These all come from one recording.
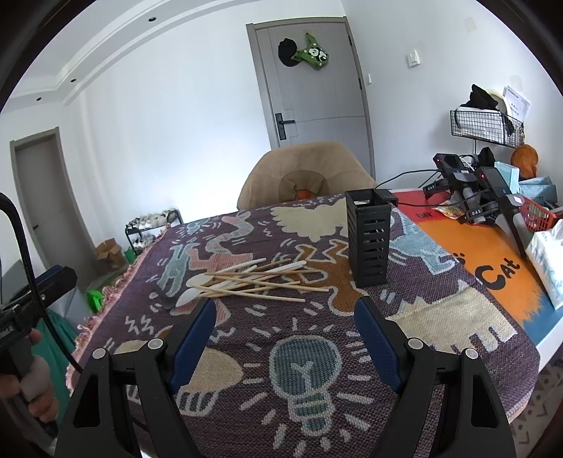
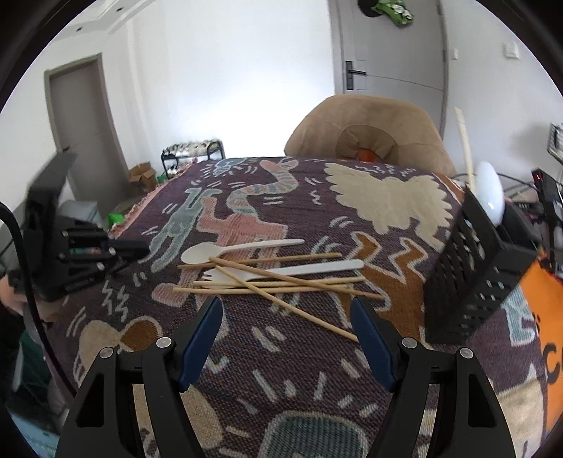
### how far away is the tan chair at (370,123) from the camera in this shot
0.578 meters

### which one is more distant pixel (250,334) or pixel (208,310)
Pixel (250,334)

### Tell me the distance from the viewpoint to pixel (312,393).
0.137 meters

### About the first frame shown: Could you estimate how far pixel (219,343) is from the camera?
0.246 meters

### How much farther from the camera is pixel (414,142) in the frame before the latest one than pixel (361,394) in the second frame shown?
0.868 meters

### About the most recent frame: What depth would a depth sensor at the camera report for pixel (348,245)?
0.259 meters

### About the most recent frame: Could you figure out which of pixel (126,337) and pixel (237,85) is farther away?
Pixel (237,85)

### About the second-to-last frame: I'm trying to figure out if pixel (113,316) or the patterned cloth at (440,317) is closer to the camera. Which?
The patterned cloth at (440,317)

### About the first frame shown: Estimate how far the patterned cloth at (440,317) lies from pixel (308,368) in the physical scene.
0.173 meters

